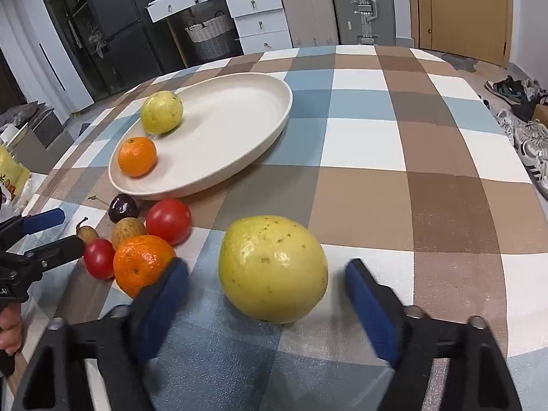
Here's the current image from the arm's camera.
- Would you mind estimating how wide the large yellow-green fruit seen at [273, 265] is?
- ~57 millimetres
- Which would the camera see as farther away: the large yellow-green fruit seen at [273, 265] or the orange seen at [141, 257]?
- The orange
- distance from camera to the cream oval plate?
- ~311 millimetres
